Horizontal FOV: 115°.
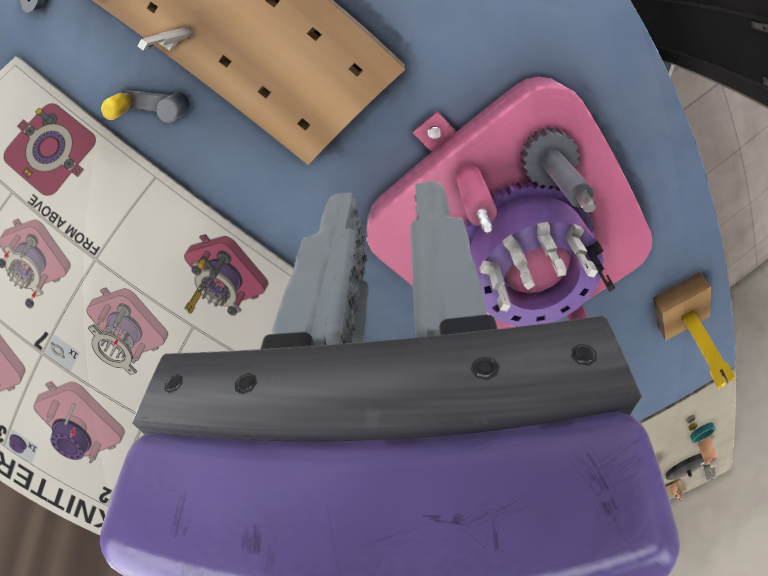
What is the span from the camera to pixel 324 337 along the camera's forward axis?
0.088 metres

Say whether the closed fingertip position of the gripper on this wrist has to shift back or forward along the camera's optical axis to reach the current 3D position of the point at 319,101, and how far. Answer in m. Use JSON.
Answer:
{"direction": "forward", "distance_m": 0.079}

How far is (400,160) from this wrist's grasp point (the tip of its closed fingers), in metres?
0.151

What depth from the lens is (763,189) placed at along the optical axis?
1008 millimetres

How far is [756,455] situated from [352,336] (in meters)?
1.838

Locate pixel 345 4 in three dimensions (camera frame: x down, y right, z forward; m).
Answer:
(-0.189, -0.026, 0.206)

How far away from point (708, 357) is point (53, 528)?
2.348 ft

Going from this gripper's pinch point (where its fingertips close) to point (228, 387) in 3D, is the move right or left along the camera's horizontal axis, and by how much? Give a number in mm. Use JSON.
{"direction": "left", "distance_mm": 32}

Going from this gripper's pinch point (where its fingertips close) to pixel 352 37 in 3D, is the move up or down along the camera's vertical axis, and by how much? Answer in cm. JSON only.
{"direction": "up", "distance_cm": 12.7}

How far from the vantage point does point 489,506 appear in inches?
1.69

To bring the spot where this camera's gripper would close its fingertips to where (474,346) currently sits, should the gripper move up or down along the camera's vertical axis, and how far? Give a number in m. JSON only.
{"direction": "down", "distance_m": 0.038}

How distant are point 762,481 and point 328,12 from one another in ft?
6.234

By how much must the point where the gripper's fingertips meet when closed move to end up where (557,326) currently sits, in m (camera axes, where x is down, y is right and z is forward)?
(0.035, 0.029, -0.086)

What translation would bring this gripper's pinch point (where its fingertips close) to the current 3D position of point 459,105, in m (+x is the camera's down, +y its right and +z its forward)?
(-0.104, 0.053, 0.102)

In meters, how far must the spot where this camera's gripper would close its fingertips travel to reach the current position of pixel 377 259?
0.198

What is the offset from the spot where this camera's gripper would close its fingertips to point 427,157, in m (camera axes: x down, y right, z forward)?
(-0.070, 0.031, 0.125)

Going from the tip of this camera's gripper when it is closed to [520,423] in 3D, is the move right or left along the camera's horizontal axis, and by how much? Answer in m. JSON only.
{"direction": "right", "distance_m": 0.019}

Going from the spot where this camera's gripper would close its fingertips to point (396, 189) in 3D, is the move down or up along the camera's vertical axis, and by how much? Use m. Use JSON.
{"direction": "up", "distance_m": 0.047}

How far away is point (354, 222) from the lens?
5.38 inches

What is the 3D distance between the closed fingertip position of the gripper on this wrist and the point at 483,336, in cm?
9.3
